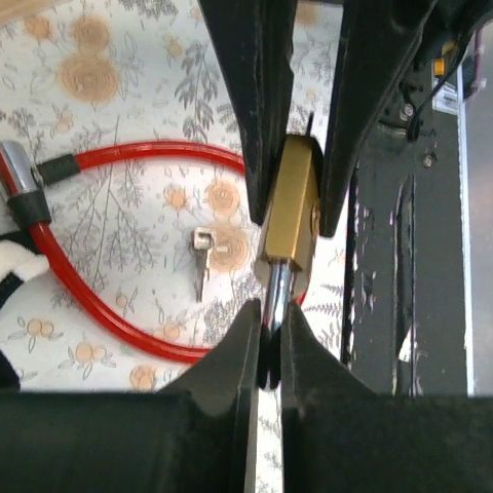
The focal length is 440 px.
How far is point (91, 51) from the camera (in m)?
0.355
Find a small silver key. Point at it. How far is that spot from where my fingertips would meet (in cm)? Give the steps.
Where the fingertips would meet: pixel (271, 306), depth ≈ 14.9 cm
Small silver key: pixel (201, 235), depth ≈ 34.8 cm
Forward = object depth − fingertip depth = 34.8 − 14.9 = 19.9 cm
Right of the fingertips ≈ -5.8 cm
Down from the fingertips ≈ -3.1 cm
Straight-line distance = √(forward² + right² + down²) = √(19.9² + (-5.8)² + (-3.1)²) = 21.0 cm
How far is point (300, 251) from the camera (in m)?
0.125
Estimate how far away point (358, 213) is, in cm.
40.5
